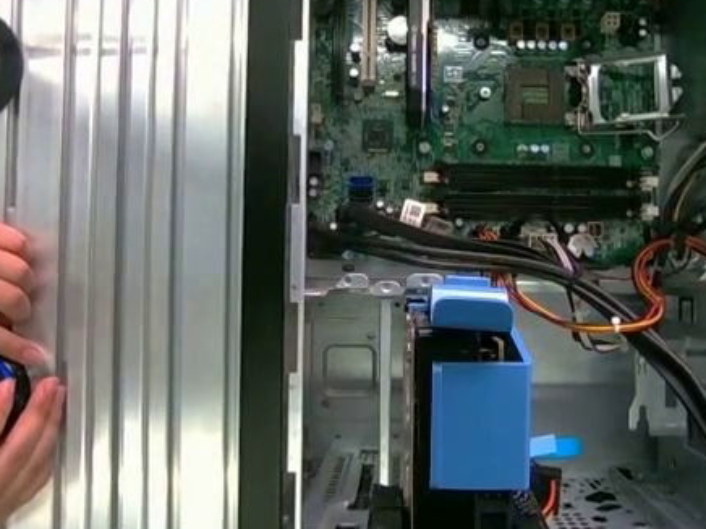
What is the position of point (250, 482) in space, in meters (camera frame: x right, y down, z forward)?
(-0.044, 0.095, 0.285)

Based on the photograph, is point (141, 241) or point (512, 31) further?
point (141, 241)

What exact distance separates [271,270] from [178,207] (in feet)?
0.680

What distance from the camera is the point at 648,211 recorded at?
41.0 cm

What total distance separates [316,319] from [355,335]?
30 mm

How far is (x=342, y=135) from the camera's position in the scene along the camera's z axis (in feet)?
1.457

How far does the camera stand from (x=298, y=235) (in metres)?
0.295

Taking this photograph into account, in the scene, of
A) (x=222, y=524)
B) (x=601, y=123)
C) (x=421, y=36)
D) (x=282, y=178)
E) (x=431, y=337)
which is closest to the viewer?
(x=431, y=337)

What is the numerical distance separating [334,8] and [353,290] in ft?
0.784

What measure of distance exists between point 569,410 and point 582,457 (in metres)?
0.034

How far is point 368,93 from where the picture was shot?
443mm

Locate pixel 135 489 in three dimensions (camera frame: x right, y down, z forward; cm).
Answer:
(-15.2, 15.8, 46.8)

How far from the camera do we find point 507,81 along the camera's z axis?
436mm

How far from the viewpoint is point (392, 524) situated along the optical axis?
12.8cm

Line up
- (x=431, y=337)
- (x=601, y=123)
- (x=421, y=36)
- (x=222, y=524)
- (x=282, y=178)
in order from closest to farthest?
1. (x=431, y=337)
2. (x=282, y=178)
3. (x=421, y=36)
4. (x=601, y=123)
5. (x=222, y=524)

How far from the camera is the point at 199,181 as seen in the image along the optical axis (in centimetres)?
46.9

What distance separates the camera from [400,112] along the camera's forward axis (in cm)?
44.2

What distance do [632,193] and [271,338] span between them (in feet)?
0.916

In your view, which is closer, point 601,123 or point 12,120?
point 601,123

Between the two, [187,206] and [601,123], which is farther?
[187,206]

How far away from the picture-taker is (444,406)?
0.122 m

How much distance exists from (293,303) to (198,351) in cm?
19.7

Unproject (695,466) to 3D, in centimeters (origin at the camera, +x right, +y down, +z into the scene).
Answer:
(20.8, 12.3, 36.9)
